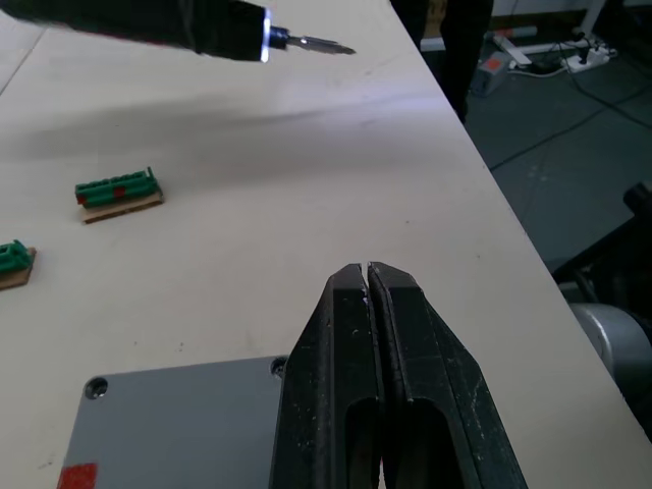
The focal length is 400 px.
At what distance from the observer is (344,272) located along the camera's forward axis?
85mm

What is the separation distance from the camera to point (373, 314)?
0.245 feet

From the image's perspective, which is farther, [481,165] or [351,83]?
[351,83]

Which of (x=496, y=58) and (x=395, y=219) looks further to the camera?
(x=496, y=58)

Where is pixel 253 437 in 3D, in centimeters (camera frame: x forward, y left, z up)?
(12.1, 2.2, -5.9)

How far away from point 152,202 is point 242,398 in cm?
17.3

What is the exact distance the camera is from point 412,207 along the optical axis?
260mm

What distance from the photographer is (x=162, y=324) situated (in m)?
0.207

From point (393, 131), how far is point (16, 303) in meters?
0.270

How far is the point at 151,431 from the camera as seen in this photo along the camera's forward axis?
4.85 inches

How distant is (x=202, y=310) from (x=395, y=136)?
194mm

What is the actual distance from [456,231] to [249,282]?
12.8 cm

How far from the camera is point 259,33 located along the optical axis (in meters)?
0.249

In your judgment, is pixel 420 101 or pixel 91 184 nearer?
pixel 91 184

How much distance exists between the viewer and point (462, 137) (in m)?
0.310

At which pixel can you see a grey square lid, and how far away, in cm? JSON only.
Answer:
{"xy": [174, 418], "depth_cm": 12.5}

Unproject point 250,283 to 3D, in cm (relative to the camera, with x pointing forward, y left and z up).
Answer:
(22.2, 4.1, -2.2)

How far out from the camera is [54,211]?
0.259 meters
